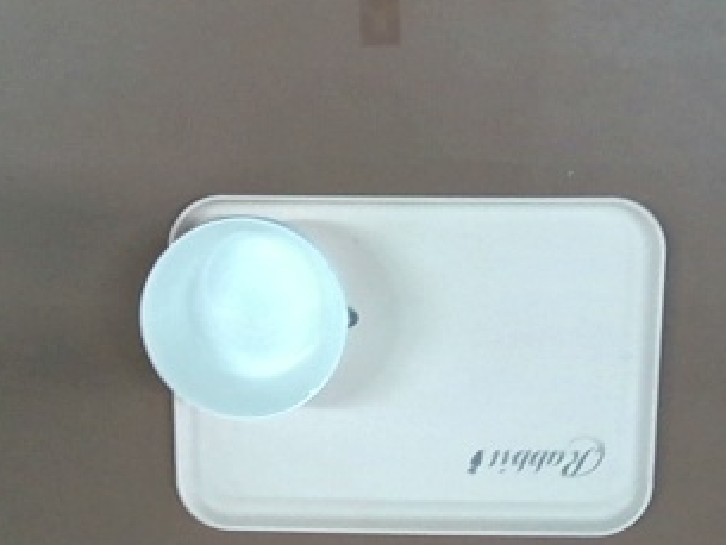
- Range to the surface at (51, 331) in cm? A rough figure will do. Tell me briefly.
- Around 59cm.
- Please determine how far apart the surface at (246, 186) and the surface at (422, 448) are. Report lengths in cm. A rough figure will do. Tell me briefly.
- It's about 20cm.
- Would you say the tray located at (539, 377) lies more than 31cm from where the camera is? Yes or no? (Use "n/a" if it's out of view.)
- Yes
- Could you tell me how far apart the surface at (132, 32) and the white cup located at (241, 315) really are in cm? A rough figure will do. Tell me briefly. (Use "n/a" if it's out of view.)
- Approximately 19cm.
